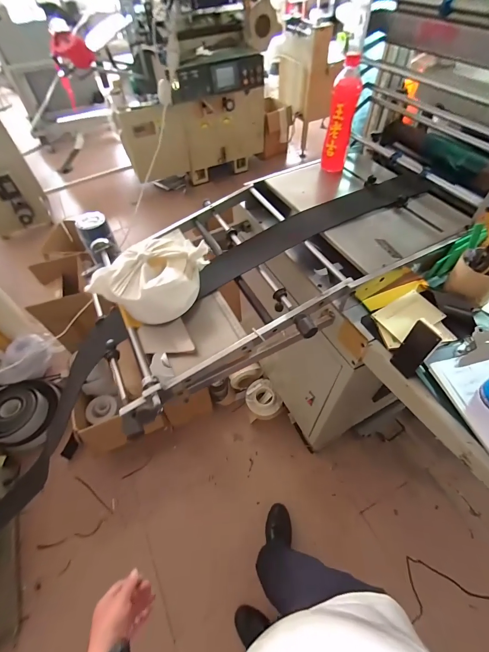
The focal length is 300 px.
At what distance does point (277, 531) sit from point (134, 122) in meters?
2.565

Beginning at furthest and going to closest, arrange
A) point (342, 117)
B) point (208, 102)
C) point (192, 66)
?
point (208, 102)
point (192, 66)
point (342, 117)

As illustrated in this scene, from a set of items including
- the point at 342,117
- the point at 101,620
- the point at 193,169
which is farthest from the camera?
the point at 193,169

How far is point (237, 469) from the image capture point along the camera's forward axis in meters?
1.276

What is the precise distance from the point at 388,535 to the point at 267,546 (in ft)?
1.537

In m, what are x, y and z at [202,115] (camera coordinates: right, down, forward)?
(-0.308, -1.554, 2.187)

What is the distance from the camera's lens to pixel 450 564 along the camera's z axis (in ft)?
3.488

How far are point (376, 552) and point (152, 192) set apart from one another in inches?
103.66

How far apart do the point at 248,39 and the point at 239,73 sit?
0.334 meters

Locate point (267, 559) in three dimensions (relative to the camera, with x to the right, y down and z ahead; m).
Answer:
(0.081, 0.815, 1.033)

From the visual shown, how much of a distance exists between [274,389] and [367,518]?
1.985 feet

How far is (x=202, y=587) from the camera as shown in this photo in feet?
3.456

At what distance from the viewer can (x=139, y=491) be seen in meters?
1.245

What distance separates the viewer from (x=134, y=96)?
2.097 metres

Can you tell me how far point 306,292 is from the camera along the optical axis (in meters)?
0.767

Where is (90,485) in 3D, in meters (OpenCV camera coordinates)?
(-0.647, 0.669, 1.245)

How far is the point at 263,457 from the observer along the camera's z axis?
128.9cm

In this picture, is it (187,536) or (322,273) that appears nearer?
(322,273)

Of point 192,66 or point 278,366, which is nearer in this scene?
point 278,366

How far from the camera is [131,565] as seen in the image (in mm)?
1113

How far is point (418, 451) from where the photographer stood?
4.209 ft

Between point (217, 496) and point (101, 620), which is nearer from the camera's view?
point (101, 620)

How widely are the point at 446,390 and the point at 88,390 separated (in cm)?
134.4
